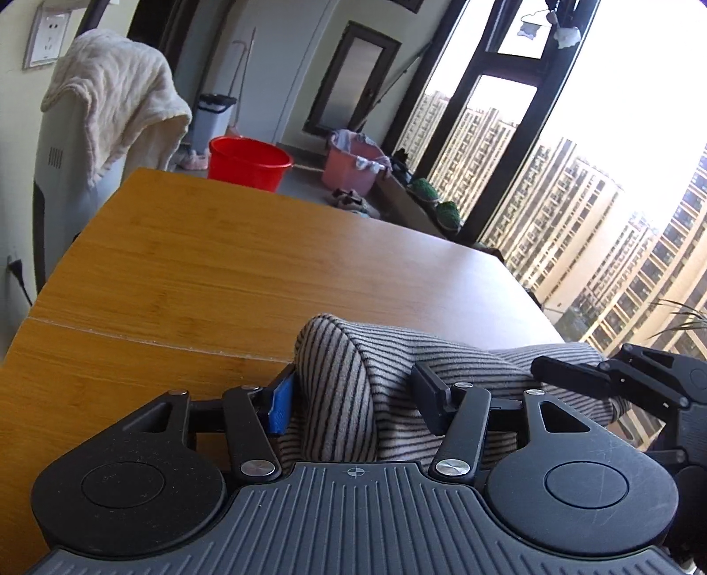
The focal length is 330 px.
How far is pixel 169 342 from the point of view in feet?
0.579

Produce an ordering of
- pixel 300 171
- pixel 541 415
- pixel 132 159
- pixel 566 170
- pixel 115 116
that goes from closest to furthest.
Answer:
1. pixel 541 415
2. pixel 115 116
3. pixel 132 159
4. pixel 566 170
5. pixel 300 171

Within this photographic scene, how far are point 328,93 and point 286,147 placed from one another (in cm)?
52.9

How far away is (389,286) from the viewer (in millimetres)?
330

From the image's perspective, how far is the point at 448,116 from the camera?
176.5 cm

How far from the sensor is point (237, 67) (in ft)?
5.767

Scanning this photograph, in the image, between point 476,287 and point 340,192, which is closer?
point 476,287

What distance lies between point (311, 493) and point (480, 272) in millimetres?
462

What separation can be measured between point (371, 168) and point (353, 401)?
76.76 inches

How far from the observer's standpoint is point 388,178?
209.5 centimetres

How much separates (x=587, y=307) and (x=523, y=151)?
71.7 cm

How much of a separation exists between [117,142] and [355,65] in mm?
2342

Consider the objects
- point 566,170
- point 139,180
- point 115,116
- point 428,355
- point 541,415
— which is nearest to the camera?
point 541,415

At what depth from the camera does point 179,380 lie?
0.161 meters

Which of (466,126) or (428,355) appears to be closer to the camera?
(428,355)

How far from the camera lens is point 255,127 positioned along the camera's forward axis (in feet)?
6.989

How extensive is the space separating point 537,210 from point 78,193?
1437 millimetres

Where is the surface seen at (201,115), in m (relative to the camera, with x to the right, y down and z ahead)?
(-0.853, -0.991, 1.530)

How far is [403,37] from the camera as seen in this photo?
1919mm

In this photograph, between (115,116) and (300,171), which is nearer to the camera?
(115,116)

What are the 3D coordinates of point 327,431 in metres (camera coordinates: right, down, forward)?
(-0.010, 0.054, 0.121)

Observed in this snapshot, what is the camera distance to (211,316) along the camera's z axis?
20.8cm

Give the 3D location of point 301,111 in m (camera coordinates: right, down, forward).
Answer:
(-0.394, -1.350, 2.209)
